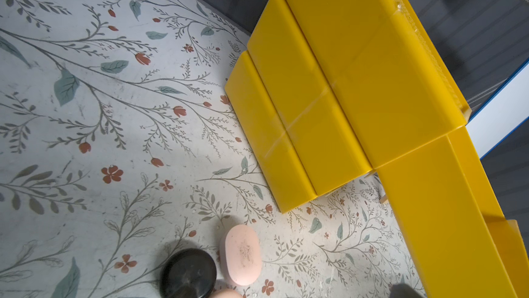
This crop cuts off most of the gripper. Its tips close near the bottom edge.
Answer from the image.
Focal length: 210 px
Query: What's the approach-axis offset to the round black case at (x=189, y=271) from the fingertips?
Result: Approx. 6.8cm
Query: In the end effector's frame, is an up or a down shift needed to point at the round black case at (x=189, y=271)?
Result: Down
